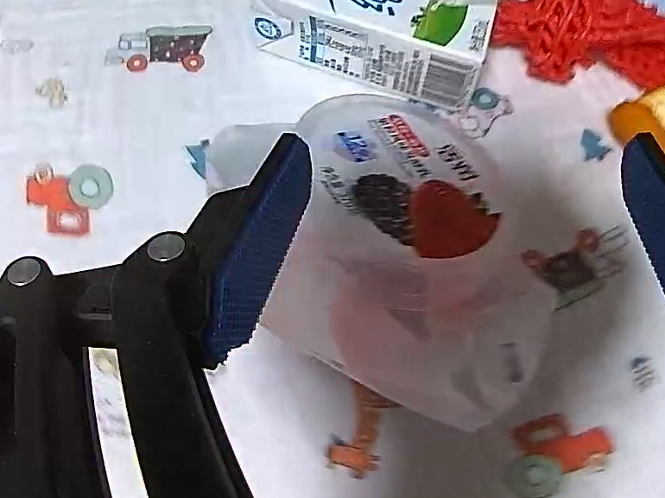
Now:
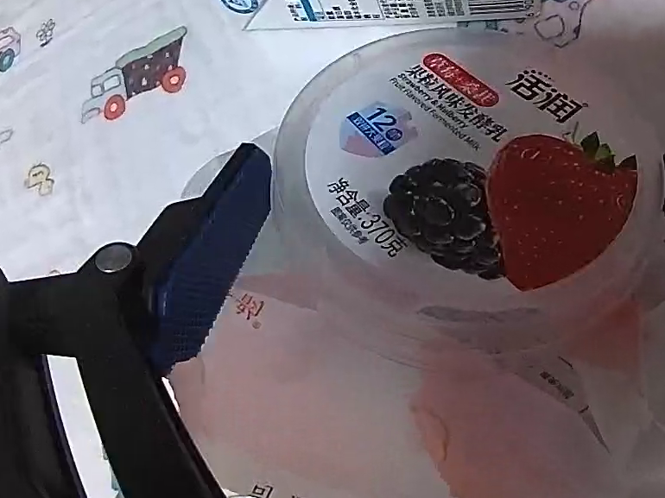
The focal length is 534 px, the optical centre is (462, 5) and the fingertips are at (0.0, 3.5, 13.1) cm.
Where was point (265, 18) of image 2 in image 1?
[279, 47]
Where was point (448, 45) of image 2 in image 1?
[402, 112]
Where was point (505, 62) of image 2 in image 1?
[437, 135]
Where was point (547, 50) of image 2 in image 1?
[463, 136]
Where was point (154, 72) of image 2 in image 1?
[177, 51]
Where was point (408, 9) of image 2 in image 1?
[381, 79]
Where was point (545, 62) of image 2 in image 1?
[461, 143]
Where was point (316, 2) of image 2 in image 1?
[321, 51]
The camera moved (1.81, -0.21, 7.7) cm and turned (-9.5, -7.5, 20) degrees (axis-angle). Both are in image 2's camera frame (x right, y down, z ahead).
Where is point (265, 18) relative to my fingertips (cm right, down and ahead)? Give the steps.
In image 1: (279, 47)
Lens distortion: small
Without the rotation = (279, 47) rotated by (9.5, 7.5, -20) degrees = (363, 6)
Disparity in x = 363 - 265 = 98 px
Pixels from centre = 363 - 462 = -99 px
Depth = (focal length * move right - pixels from centre * move ahead) / disparity = (534 * 1.81 - (-99) * 7.7) / 98 = (966.54 - (-762.3)) / 98 = 1728.84 / 98 = 17.6 cm
Right of the camera ~ -6.8 cm
Down from the camera ~ 0.5 cm
Offset = (right, down, depth) - fingertips = (-6.8, 0.5, 17.6) - (0.0, 3.5, 13.1) = (-6.8, -3.0, 4.5) cm
Between the fingers? no
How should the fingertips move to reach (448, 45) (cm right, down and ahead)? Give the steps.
In image 1: (402, 112)
Lens distortion: small
Without the rotation = (402, 112) rotated by (9.5, 7.5, -20) degrees = (496, 25)
Disparity in x = 496 - 448 = 48 px
Pixels from centre = 496 - 462 = 34 px
Depth = (focal length * move right - pixels from centre * move ahead) / disparity = (534 * 1.81 - 34 * 7.7) / 48 = (966.54 - 261.8) / 48 = 704.74 / 48 = 14.7 cm
Right of the camera = (x - centre x) * depth / focal length = (448 - 462) * 14.7 / 534 = -0.4 cm
Down from the camera = (y - centre y) * depth / focal length = (45 - 5) * 14.7 / 534 = 1.1 cm
Offset = (right, down, depth) - fingertips = (-0.4, 1.1, 14.7) - (0.0, 3.5, 13.1) = (-0.4, -2.4, 1.6) cm
Between the fingers? no
